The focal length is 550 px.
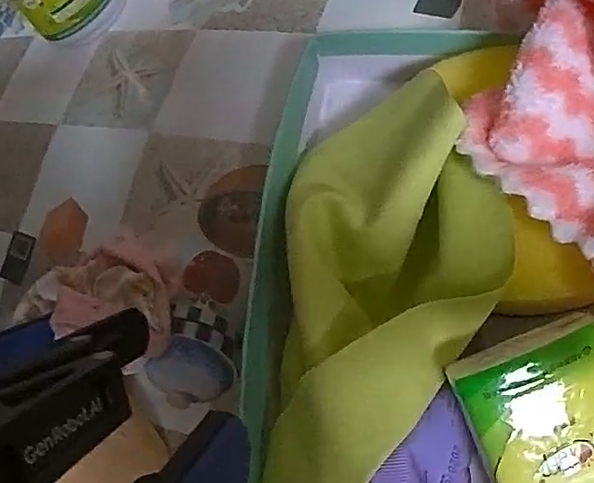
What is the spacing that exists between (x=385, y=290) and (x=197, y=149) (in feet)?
0.380

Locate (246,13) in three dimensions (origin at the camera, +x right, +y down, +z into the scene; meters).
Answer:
(-0.032, -0.114, 0.267)

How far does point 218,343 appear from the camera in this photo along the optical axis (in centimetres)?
21.4

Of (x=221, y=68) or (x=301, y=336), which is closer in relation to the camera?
(x=301, y=336)

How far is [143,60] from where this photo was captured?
0.276 metres

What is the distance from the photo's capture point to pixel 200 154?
244 mm

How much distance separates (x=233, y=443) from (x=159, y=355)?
0.123 meters

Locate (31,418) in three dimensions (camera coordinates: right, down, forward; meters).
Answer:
(-0.062, 0.037, 0.109)

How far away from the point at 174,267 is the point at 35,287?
71mm

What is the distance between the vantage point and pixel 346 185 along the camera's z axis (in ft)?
0.615

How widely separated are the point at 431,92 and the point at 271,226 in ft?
0.233

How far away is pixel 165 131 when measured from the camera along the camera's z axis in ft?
0.835

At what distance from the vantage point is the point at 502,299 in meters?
0.157

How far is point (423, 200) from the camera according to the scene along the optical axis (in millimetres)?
168

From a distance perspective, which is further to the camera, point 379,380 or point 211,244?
point 211,244

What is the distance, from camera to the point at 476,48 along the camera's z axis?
19.7 centimetres

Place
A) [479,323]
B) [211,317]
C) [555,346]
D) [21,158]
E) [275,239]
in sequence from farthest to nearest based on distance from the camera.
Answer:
1. [21,158]
2. [211,317]
3. [275,239]
4. [479,323]
5. [555,346]
